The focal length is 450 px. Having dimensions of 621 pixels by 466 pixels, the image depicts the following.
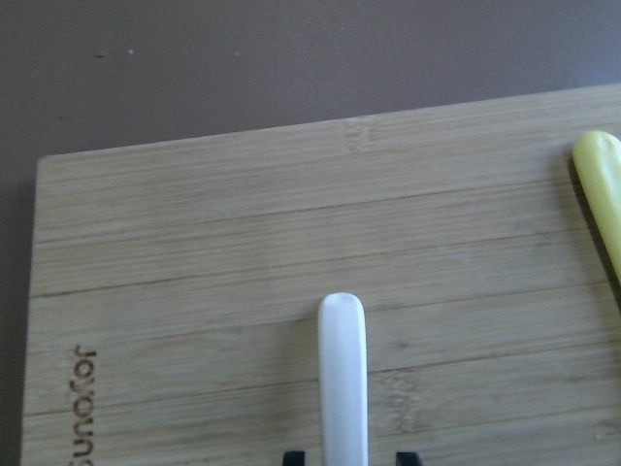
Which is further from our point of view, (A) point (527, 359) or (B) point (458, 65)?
(B) point (458, 65)

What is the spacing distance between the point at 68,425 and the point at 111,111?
143 mm

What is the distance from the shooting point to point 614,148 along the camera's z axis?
0.583 ft

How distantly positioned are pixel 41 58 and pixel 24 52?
0.010 metres

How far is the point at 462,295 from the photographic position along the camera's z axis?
0.173 meters

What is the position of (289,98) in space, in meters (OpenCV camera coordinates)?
(-0.010, -0.065, 0.219)

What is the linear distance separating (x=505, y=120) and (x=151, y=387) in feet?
0.591

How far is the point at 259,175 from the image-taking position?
18.9 cm

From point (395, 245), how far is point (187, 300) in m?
0.085

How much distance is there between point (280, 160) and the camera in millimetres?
191

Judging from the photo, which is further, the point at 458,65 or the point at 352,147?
the point at 458,65

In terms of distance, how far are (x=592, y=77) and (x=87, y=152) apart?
9.40 inches

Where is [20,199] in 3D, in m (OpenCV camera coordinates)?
(-0.135, -0.015, 0.208)

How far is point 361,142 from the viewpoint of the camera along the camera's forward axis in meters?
0.193

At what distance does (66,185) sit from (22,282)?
0.048m

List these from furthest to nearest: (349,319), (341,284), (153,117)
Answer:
(153,117), (341,284), (349,319)

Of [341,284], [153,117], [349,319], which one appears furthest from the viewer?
[153,117]

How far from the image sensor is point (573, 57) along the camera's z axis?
0.220 metres

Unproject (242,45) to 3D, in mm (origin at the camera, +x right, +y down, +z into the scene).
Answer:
(-35, -95, 229)

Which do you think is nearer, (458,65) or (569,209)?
(569,209)

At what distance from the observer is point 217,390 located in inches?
6.51

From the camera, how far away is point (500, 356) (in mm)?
166

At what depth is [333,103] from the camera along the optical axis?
0.217m
